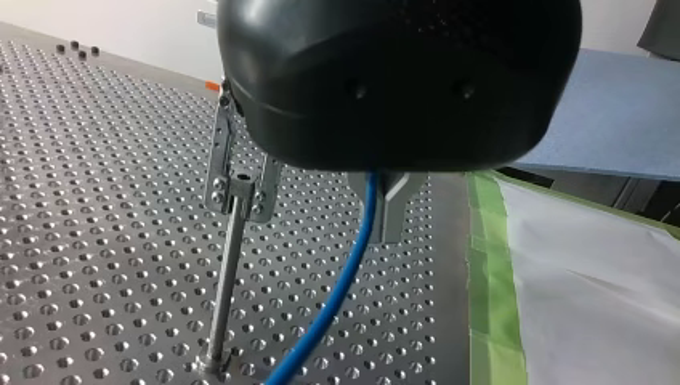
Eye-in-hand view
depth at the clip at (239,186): 22.2 cm
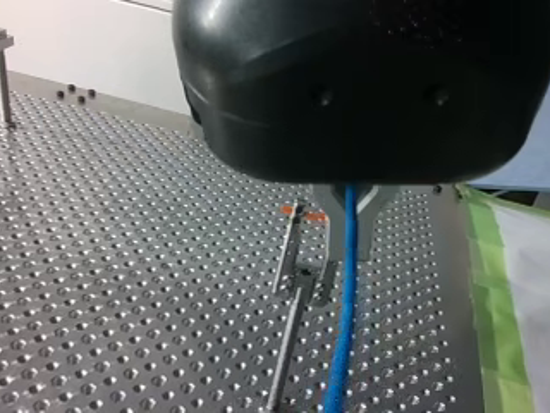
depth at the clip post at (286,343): 31.9 cm
